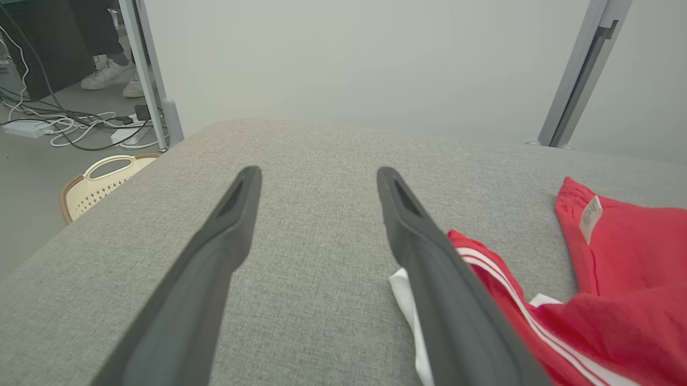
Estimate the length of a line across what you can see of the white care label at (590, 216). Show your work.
True size ≈ 3.0 cm
Opposite edges: (583, 234), (598, 198)
Apparent size = √((598 - 583)² + (234 - 198)²) = 39 px
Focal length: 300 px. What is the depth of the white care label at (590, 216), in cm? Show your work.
Distance from the camera = focal length × true size / apparent size = 300 × 3.0 / 39 = 23.1 cm
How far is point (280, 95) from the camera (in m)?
0.774
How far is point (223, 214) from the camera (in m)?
0.082
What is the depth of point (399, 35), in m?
0.632
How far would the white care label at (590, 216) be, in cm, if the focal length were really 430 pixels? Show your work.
Distance from the camera = focal length × true size / apparent size = 430 × 3.0 / 39 = 33.1 cm
